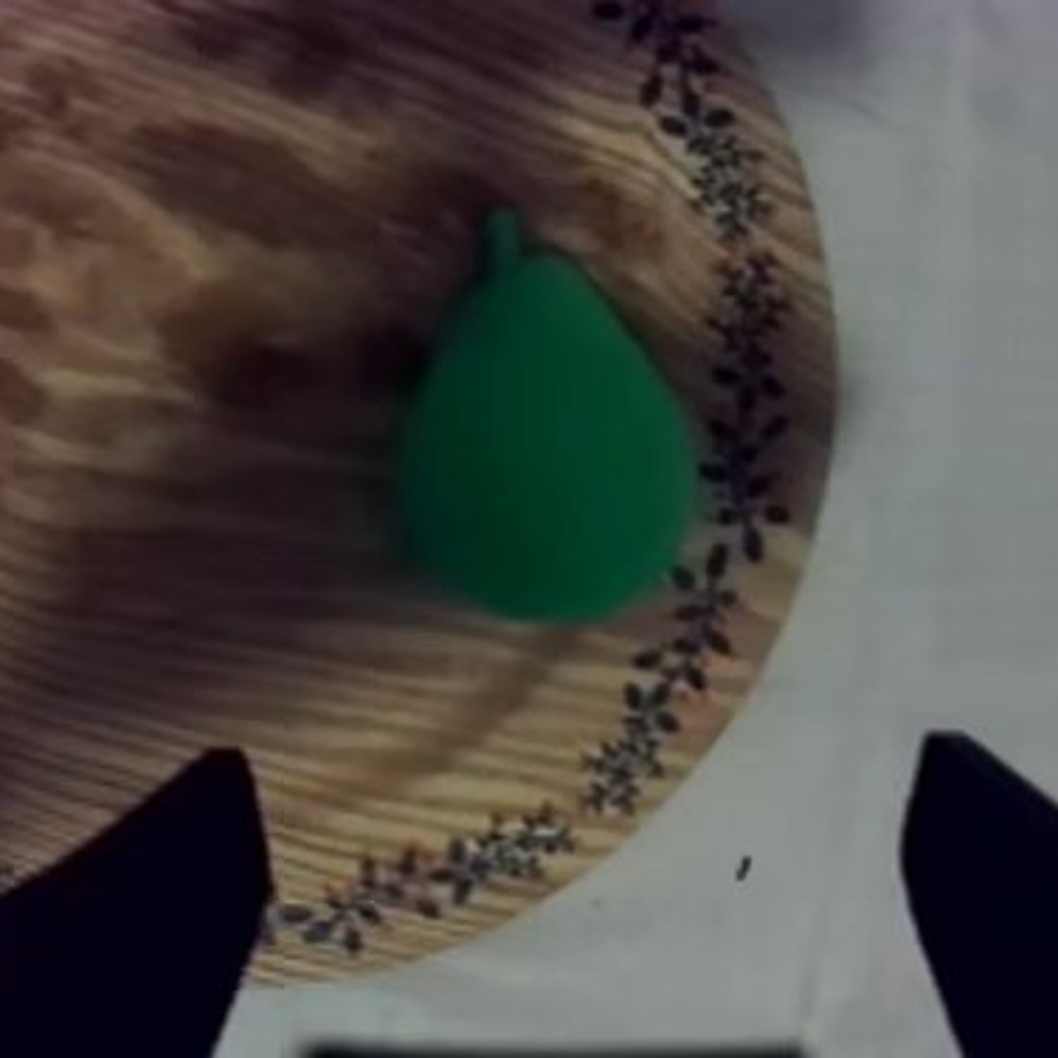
Q1. Does the green pear surpass 0.14 m in width? Return JSON.
A1. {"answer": false}

Q2. What's the length of the vector from the green pear near (x=547, y=451) to the round wooden board near (x=18, y=395)? Use metres. A rough figure will do. Return JSON.
A2. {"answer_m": 0.13}

